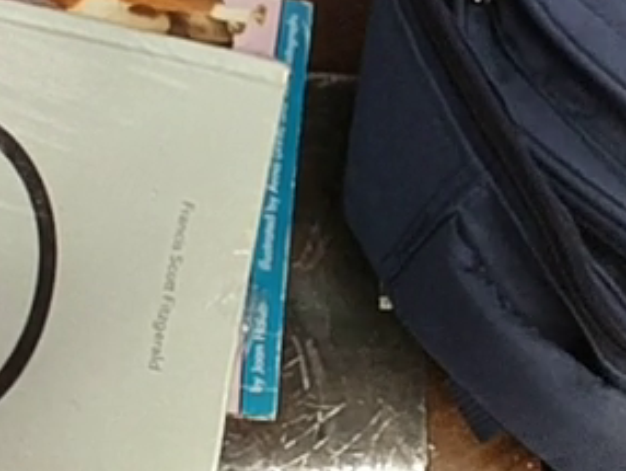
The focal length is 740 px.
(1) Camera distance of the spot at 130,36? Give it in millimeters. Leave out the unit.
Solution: 233
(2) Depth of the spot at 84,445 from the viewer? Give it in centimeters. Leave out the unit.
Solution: 20.1
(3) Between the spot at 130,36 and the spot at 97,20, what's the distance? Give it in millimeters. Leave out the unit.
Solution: 13
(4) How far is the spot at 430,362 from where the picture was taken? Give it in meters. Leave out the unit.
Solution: 0.272
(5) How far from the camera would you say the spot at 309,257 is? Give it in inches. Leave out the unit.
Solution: 9.9
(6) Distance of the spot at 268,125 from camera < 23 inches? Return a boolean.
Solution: True
